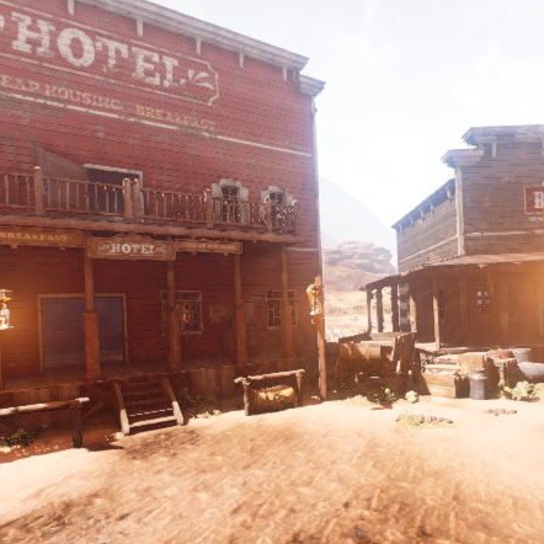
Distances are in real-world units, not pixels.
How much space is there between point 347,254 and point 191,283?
53.3m

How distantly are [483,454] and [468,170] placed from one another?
11.9 meters

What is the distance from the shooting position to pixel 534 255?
13.7 m

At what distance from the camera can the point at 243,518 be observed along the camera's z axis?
4473 millimetres

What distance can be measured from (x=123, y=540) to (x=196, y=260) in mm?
10641

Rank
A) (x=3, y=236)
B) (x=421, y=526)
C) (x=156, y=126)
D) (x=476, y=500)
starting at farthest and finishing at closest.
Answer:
(x=156, y=126), (x=3, y=236), (x=476, y=500), (x=421, y=526)

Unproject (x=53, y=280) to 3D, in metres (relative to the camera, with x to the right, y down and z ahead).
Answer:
(-6.48, 0.31, 12.12)

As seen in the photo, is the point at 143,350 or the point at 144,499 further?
the point at 143,350

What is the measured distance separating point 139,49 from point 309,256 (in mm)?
9307

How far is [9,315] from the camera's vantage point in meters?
7.38

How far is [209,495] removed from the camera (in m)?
5.14

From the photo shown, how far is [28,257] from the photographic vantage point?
11908 mm

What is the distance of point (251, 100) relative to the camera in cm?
1611

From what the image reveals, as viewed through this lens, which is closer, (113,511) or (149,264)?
(113,511)

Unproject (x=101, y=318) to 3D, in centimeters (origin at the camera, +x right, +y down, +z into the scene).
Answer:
(-995, 283, 2349)

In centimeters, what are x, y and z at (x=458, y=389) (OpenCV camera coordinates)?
(488, 309, 980)

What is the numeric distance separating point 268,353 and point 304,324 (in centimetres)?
267

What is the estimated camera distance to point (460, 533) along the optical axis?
388 centimetres

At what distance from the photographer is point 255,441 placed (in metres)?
7.36

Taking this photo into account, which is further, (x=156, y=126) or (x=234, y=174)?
(x=234, y=174)

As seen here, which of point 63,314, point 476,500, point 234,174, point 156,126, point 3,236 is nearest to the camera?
point 476,500

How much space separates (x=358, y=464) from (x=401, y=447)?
1.12 meters

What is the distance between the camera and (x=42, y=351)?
11.6 m
